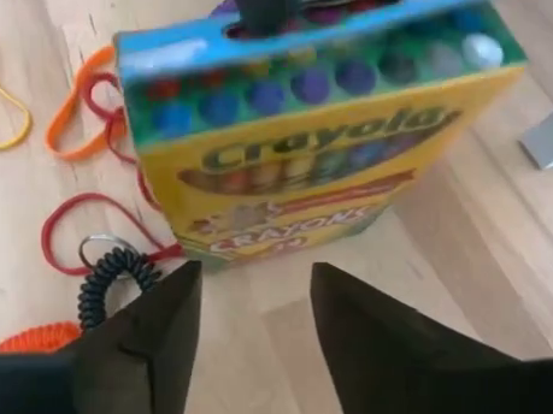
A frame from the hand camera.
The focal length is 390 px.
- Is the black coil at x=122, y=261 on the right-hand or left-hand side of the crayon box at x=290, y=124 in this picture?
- Left.
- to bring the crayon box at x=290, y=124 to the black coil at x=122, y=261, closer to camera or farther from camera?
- Farther.
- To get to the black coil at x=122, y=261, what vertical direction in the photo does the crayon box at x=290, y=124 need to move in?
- Down.
